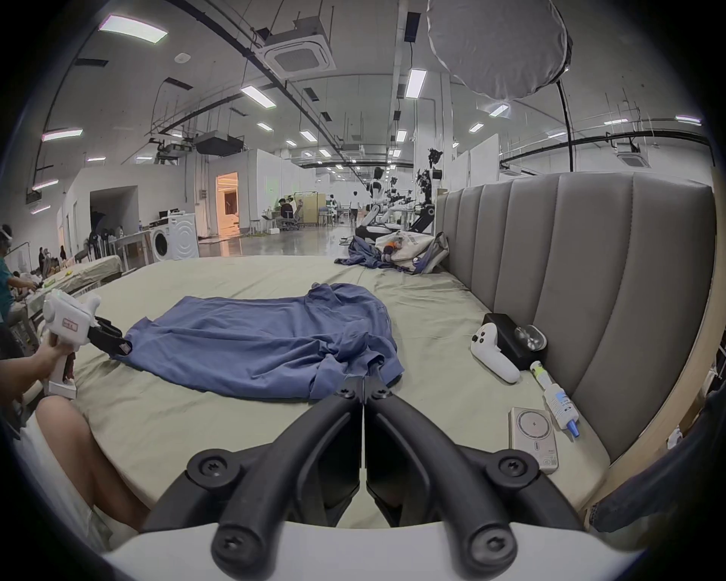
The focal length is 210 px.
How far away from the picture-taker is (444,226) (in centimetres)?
87.8

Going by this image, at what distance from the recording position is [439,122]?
4.623 metres

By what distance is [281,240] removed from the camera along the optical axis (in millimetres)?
5031

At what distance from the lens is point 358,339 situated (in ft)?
1.090

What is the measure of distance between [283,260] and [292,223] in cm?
626.0

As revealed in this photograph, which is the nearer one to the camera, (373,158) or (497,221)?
(497,221)

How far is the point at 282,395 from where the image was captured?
0.261 meters

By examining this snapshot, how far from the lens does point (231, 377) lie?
0.913ft

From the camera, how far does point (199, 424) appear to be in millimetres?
191

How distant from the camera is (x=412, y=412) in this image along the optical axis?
7.4cm

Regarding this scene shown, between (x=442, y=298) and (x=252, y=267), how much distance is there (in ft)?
2.645

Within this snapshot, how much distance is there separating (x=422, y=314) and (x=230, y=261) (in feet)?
3.373

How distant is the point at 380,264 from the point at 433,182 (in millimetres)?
1841

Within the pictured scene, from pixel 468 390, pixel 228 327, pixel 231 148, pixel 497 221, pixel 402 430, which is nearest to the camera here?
pixel 402 430

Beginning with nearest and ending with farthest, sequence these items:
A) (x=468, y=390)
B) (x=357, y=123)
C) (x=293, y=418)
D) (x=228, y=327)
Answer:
1. (x=293, y=418)
2. (x=468, y=390)
3. (x=228, y=327)
4. (x=357, y=123)

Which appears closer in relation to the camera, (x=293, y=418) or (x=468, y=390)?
(x=293, y=418)

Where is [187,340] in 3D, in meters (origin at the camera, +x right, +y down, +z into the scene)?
(-0.366, 0.103, 0.345)

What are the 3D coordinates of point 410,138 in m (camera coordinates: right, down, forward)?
(1.601, -5.146, 5.972)

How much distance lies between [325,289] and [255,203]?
7.135 meters

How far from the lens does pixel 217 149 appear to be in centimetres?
504.0

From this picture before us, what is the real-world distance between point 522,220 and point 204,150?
8.411 meters

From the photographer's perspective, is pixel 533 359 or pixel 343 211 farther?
pixel 343 211

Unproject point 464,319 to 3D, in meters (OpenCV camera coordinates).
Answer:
(0.242, 0.068, 0.475)
